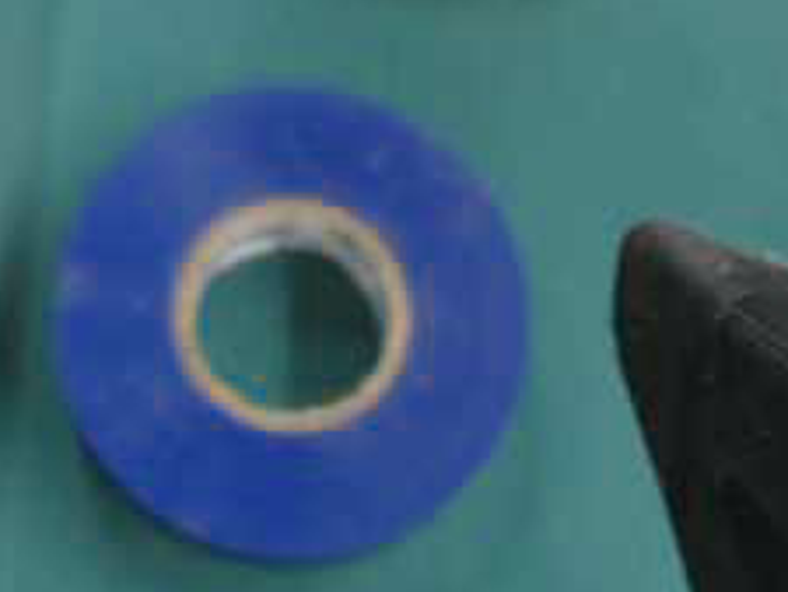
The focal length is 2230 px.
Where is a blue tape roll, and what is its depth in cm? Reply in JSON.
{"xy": [260, 169], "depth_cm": 35.2}
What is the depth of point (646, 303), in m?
0.15
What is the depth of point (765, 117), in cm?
37.5
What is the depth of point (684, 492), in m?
0.15
